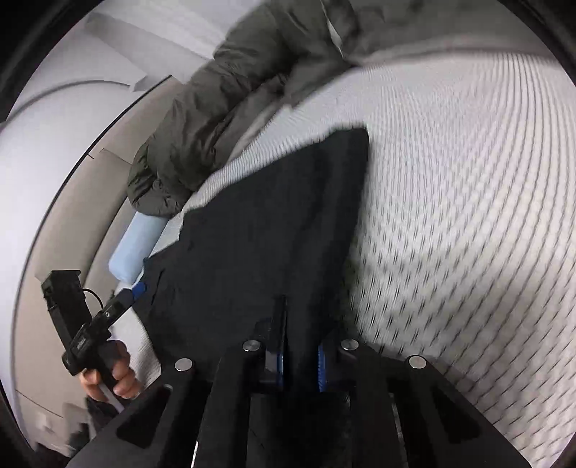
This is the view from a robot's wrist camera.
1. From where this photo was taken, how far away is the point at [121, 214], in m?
0.938m
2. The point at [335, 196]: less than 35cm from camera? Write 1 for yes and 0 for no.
1
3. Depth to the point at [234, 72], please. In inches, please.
19.0in
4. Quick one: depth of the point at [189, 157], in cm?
55.5cm
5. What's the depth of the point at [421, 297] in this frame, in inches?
4.1in
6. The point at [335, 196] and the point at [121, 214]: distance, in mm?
1276mm
